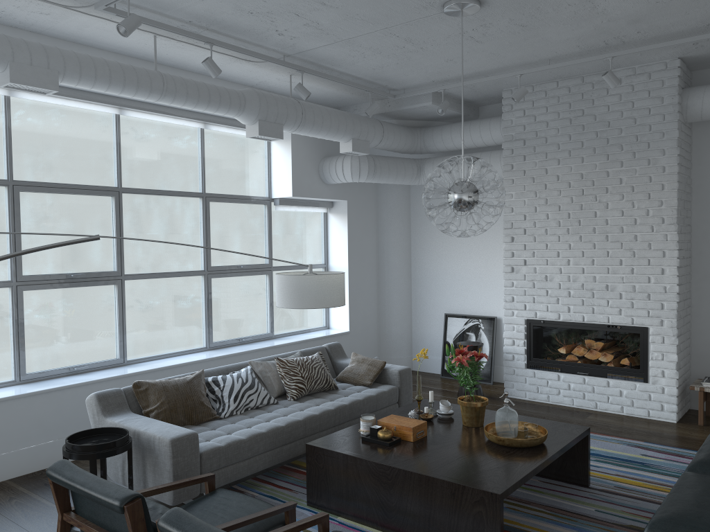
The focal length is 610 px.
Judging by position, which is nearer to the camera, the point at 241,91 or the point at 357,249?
the point at 241,91

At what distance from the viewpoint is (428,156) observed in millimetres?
7655

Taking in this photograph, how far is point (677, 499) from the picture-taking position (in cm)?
279

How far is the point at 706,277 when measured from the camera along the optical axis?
19.1 feet

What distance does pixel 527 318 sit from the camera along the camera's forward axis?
20.7 ft

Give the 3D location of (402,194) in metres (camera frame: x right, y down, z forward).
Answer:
(0.60, -0.90, 7.77)

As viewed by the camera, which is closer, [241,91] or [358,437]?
[358,437]

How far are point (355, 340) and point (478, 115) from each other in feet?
10.0

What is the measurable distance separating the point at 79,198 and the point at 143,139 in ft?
10.8

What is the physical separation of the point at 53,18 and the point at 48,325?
17045mm

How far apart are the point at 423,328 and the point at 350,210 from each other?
177 centimetres

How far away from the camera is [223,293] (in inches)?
1013

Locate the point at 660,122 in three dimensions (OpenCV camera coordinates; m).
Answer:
(2.72, -1.28, 5.47)

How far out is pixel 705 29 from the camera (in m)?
4.65

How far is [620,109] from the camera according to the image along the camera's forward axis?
223 inches

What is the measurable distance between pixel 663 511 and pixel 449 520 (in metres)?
1.03

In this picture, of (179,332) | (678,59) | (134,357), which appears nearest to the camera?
(678,59)

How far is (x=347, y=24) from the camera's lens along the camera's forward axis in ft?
14.5

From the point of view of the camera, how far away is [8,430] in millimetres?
4395

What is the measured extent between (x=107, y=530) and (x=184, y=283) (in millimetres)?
22217

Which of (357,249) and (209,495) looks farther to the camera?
(357,249)

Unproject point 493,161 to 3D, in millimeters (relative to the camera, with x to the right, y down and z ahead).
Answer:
(1483, -1126, 6594)

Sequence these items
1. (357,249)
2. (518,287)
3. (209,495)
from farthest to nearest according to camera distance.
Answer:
(357,249) > (518,287) > (209,495)
